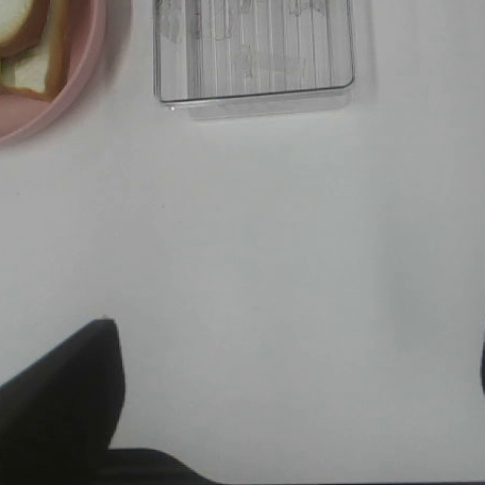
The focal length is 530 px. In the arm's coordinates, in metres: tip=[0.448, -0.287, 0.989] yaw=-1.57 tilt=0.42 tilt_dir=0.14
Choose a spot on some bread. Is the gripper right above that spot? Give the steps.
Bread: pixel (0, 11)
Going straight down, the gripper lands at: (306, 274)
Error right in the picture ≈ -0.206 m
Error up in the picture ≈ 0.177 m
Picture right, in the arm's axes = (cos(yaw), sin(yaw)) = (cos(-1.57), sin(-1.57)) = (0.001, -1.000)
Picture up, in the arm's axes = (-sin(yaw), cos(yaw)) = (1.000, 0.001)
Move = error right · picture right + error up · picture up = -0.206 · (0.001, -1.000) + 0.177 · (1.000, 0.001) = (0.177, 0.206) m
New position = tip + move = (0.448, -0.287) + (0.177, 0.206) = (0.625, -0.081) m
Distance to move = √(0.177² + 0.206²) = 0.272 m
Lined up (within 0.02 m)? 0.272 ≥ 0.02, so no
